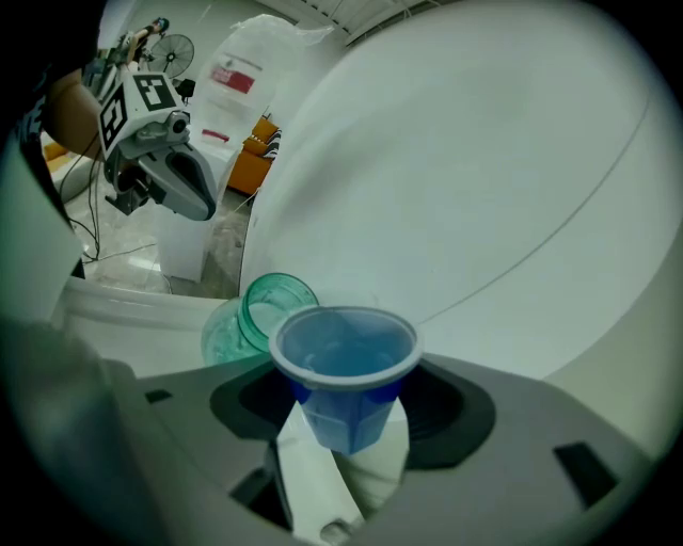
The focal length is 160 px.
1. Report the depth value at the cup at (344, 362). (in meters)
Roughly 0.102 m
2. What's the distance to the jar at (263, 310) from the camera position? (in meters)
Roughly 0.114 m
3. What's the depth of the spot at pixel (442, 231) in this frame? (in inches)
Roughly 6.0 in
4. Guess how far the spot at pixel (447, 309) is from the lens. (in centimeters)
Roughly 13.5 cm
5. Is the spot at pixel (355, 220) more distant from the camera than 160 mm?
Yes
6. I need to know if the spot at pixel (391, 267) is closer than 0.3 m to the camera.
Yes
